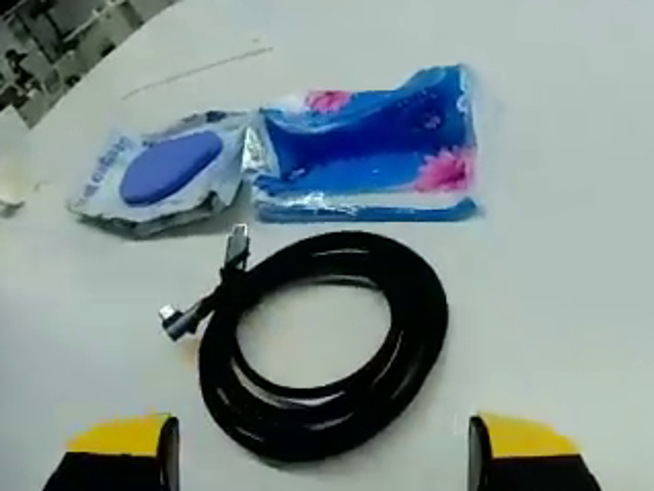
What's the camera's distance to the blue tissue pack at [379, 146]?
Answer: 235 millimetres
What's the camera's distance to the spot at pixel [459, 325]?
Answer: 162 millimetres
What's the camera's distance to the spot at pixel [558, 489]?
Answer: 65 millimetres
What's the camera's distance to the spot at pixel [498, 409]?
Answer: 134 millimetres
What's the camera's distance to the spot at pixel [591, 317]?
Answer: 139 millimetres
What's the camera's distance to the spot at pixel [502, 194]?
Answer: 193 millimetres
